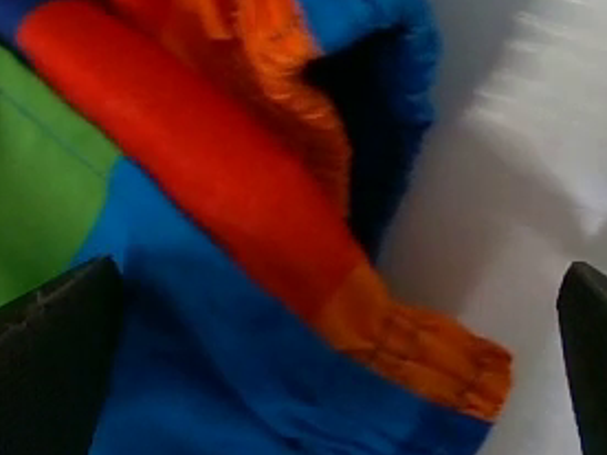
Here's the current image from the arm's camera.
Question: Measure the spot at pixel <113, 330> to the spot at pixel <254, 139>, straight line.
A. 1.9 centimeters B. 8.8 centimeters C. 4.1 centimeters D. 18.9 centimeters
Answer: C

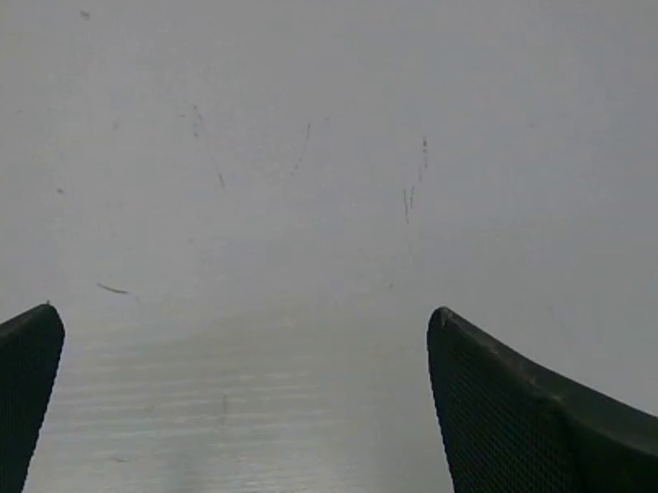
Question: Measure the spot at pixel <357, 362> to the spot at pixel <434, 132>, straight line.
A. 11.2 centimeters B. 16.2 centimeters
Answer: A

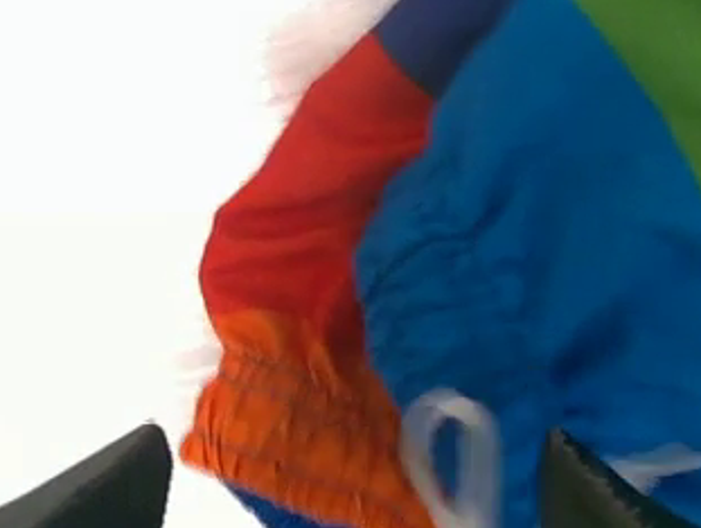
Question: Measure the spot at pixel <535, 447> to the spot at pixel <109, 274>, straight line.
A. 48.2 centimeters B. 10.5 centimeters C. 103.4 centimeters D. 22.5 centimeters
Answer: B

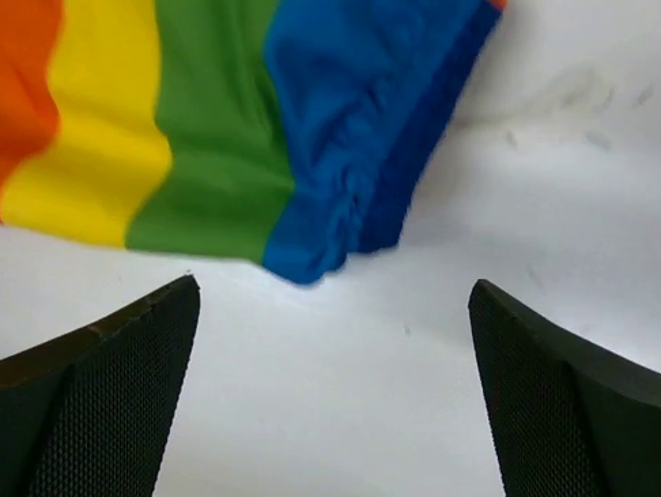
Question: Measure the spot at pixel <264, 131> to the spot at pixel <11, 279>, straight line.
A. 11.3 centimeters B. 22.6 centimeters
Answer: B

